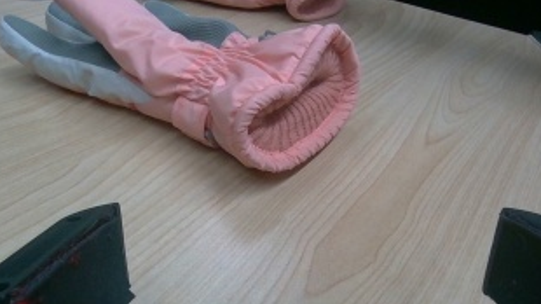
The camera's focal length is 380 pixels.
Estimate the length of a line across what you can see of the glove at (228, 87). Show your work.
True size ~ 20.1 cm
Opposite edges: (21, 61), (353, 104)
Apparent size = sqrt((353 - 21)**2 + (104 - 61)**2) = 335 px
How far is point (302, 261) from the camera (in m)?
0.152
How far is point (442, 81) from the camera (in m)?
0.276
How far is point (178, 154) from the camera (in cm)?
19.7
